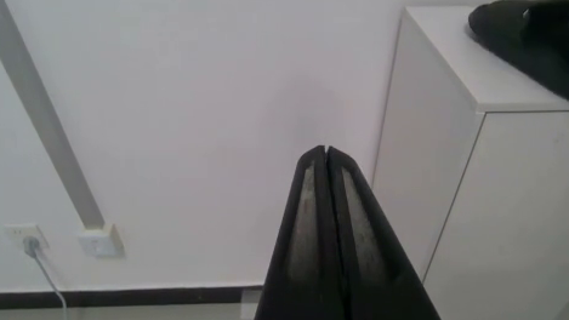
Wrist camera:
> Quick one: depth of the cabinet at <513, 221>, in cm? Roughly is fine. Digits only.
41
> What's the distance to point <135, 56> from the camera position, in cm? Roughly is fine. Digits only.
56
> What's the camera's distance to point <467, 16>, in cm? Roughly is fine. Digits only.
48
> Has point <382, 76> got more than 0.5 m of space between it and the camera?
yep
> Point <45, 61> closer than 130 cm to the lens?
yep
